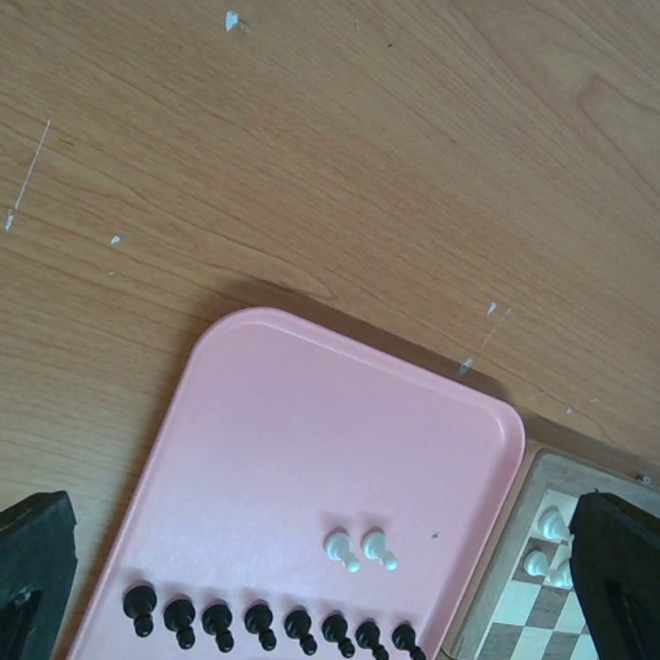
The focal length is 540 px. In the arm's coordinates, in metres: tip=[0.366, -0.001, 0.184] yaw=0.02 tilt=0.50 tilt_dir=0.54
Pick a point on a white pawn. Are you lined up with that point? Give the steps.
White pawn: pixel (374, 546)
Spot straight below the gripper: (166, 343)
Gap right in the image ≈ 0.109 m
Gap up in the image ≈ -0.129 m
Image right, in the arm's axes = (cos(yaw), sin(yaw)) = (cos(0.02), sin(0.02)) = (1.000, 0.020)
Image up, in the arm's axes = (-sin(yaw), cos(yaw)) = (-0.020, 1.000)
Move = gap right × image right + gap up × image up = 0.109 × (1.000, 0.020) + (-0.129) × (-0.020, 1.000) = (0.112, -0.127) m
Target = tip + move = (0.366, -0.001) + (0.112, -0.127) = (0.478, -0.128) m
Length of the move = √(0.112² + (-0.127)²) = 0.169 m
Lined up (within 0.02 m)? 0.169 ≥ 0.02, so no
